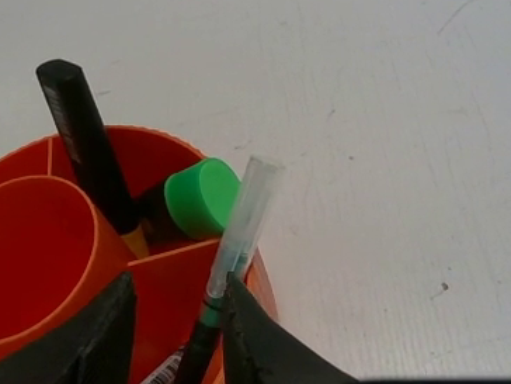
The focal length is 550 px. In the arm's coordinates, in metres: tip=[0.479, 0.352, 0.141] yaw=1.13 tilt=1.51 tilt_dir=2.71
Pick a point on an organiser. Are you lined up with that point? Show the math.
Organiser: pixel (18, 249)
Where the gripper would land if it went straight down: (206, 333)
Offset right in the image ≈ -0.073 m
Offset up in the image ≈ 0.040 m
Image right, in the arm's axes = (cos(yaw), sin(yaw)) = (cos(1.13), sin(1.13)) = (0.427, 0.904)
Image up, in the arm's axes = (-sin(yaw), cos(yaw)) = (-0.904, 0.427)
Move = offset right * image right + offset up * image up = -0.073 * (0.427, 0.904) + 0.040 * (-0.904, 0.427) = (-0.067, -0.049) m
New position = tip + move = (0.479, 0.352) + (-0.067, -0.049) = (0.412, 0.303) m
Distance to move = sqrt((-0.067)^2 + (-0.049)^2) = 0.083 m
Lined up (within 0.02 m)? 0.083 >= 0.02, so no
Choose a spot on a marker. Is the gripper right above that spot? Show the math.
Marker: pixel (62, 80)
Where the gripper would land if it went straight down: (206, 333)
Offset right in the image ≈ -0.042 m
Offset up in the image ≈ 0.083 m
Image right, in the arm's axes = (cos(yaw), sin(yaw)) = (cos(1.13), sin(1.13)) = (0.427, 0.904)
Image up, in the arm's axes = (-sin(yaw), cos(yaw)) = (-0.904, 0.427)
Move = offset right * image right + offset up * image up = -0.042 * (0.427, 0.904) + 0.083 * (-0.904, 0.427) = (-0.093, -0.003) m
New position = tip + move = (0.479, 0.352) + (-0.093, -0.003) = (0.386, 0.349) m
Distance to move = sqrt((-0.093)^2 + (-0.003)^2) = 0.093 m
Lined up (within 0.02 m)? 0.093 >= 0.02, so no
